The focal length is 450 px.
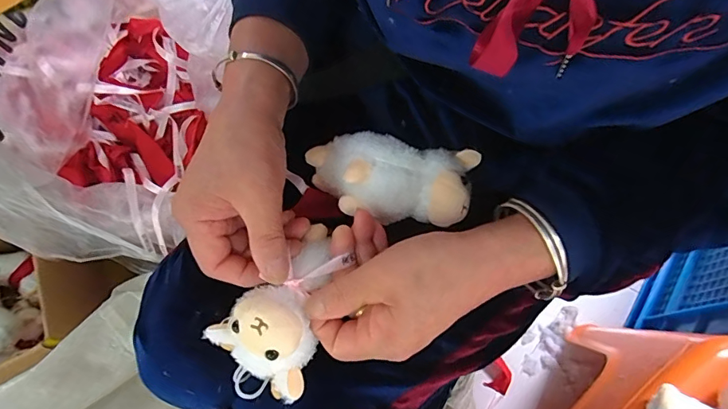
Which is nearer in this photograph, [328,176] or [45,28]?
[328,176]

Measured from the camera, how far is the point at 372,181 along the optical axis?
0.322m

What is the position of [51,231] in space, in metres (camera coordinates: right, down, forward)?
(-0.371, 0.032, 0.532)

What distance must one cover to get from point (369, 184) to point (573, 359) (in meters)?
0.590

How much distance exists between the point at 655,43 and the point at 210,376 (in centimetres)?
33.5

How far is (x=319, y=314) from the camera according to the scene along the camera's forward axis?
0.290m

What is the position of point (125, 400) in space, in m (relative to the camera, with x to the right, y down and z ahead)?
(-0.337, 0.277, 0.633)

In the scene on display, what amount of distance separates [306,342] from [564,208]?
186 millimetres

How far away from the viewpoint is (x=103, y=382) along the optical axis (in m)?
0.574

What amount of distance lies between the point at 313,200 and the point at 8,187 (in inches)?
15.00

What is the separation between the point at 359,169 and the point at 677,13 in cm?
19.6

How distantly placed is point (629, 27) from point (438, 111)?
0.539ft

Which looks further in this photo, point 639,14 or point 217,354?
point 217,354

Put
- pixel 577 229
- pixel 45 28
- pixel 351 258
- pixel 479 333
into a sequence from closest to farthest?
1. pixel 577 229
2. pixel 351 258
3. pixel 479 333
4. pixel 45 28

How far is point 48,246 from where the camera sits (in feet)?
1.745

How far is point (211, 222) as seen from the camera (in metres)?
0.288

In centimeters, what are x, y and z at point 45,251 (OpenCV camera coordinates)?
(-37.9, 5.6, 53.3)

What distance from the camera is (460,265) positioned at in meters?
0.267

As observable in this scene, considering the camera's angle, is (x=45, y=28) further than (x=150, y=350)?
Yes

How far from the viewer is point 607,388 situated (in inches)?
19.06

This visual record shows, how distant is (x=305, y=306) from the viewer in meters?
0.294

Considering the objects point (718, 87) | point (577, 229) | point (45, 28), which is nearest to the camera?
point (718, 87)

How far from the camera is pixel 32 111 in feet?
1.779
